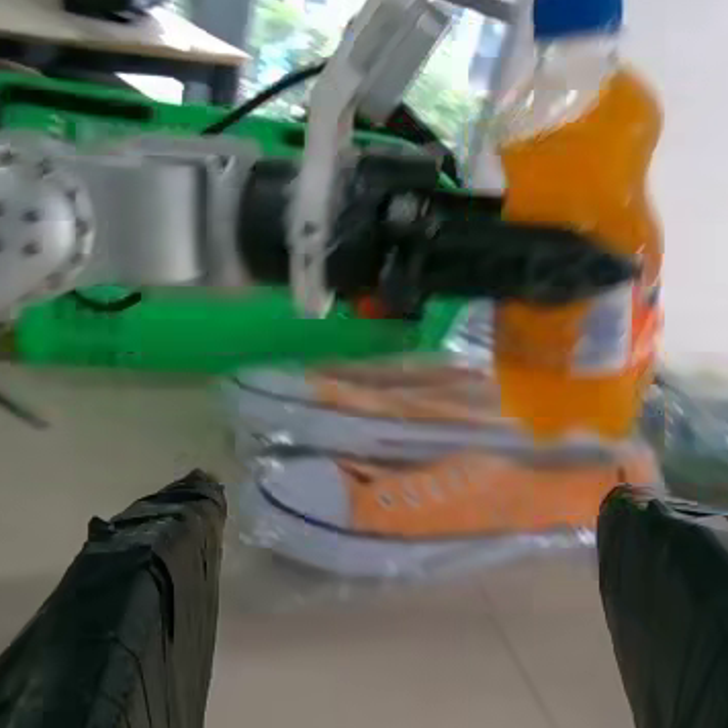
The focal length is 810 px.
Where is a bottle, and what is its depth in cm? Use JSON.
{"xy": [575, 131], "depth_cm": 26.5}
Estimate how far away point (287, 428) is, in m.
0.466
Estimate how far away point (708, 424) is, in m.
0.520
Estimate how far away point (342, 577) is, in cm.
43.4
